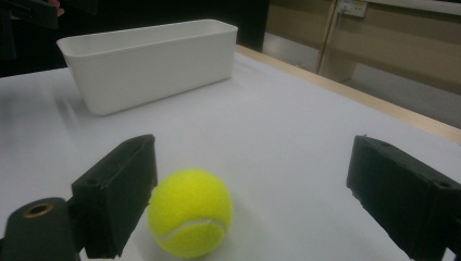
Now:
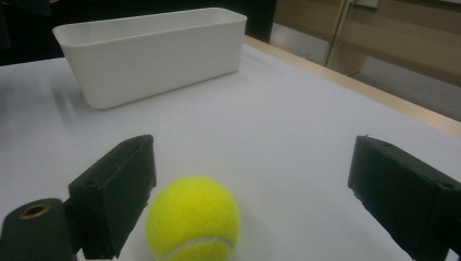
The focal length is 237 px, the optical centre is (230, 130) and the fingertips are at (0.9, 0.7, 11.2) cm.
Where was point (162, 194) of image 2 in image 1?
[162, 183]
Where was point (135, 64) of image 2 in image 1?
[134, 72]
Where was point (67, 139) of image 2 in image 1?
[70, 143]
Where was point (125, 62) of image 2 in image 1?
[125, 70]
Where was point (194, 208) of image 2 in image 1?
[191, 194]
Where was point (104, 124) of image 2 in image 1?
[105, 128]
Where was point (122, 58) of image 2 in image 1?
[122, 66]
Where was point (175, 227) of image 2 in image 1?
[174, 210]
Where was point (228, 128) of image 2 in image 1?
[223, 130]
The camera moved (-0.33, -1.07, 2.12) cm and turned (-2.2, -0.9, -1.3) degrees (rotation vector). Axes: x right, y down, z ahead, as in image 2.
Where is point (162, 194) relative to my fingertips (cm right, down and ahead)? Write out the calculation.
Same point in image 1: (162, 183)
Lens distortion: small
With the camera's turn undone = (162, 183) rotated by (2.2, 0.9, 1.3) degrees = (165, 172)
Shift in y = 172 − 194 = -22 px
Pixels from centre = 172 − 130 = 42 px
Depth = (focal length × move down − pixels from centre × move ahead) / shift = (237 × (-1.07) − 42 × 2.12) / (-22) = (-253.59 − 89.04) / (-22) = -342.63 / (-22) = 15.6 cm
Right of the camera = (x − centre x) × depth / focal length = (162 − 230) × 15.6 / 237 = -4.5 cm
Down from the camera = (y − centre y) × depth / focal length = (194 − 130) × 15.6 / 237 = 4.2 cm
Offset = (right, down, depth) − fingertips = (-4.5, 4.2, 15.6) − (0.9, 0.7, 11.2) = (-5.4, 3.5, 4.4) cm
Would closing now pinch that exact spot? no
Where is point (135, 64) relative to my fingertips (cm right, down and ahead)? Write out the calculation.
Same point in image 1: (134, 72)
Lens distortion: small
With the camera's turn undone = (134, 72) rotated by (2.2, 0.9, 1.3) degrees = (139, 61)
Shift in x = 139 − 135 = 4 px, too small to triangulate
Depth by eye ≈ 31.8 cm
Right of the camera = (x − centre x) × depth / focal length = (135 − 230) × 31.8 / 237 = -12.7 cm
Down from the camera = (y − centre y) × depth / focal length = (64 − 130) × 31.8 / 237 = -8.9 cm
Offset = (right, down, depth) − fingertips = (-12.7, -8.9, 31.8) − (0.9, 0.7, 11.2) = (-13.6, -9.6, 20.6) cm
Would closing now pinch that exact spot? no
